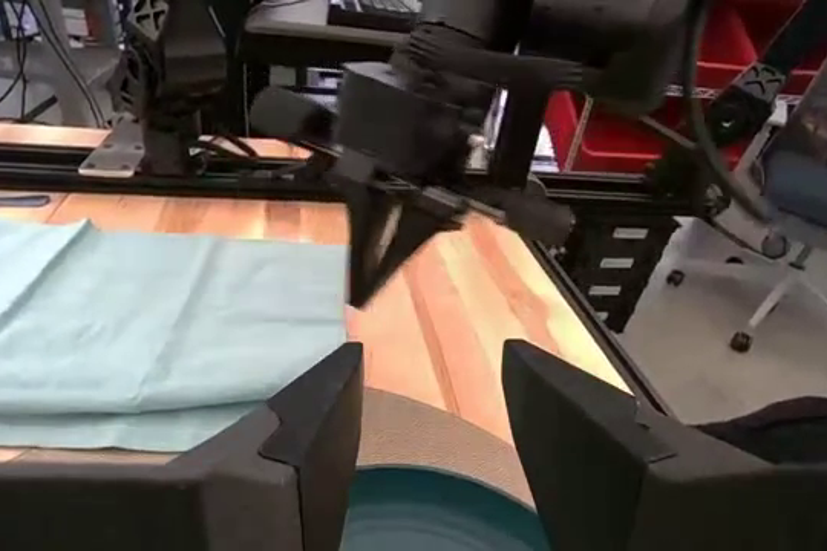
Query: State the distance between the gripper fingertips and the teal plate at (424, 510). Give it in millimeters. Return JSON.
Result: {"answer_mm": 159}
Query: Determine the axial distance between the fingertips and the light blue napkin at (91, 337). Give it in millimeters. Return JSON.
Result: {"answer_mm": 199}
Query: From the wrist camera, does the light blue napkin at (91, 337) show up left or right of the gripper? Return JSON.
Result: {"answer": "left"}
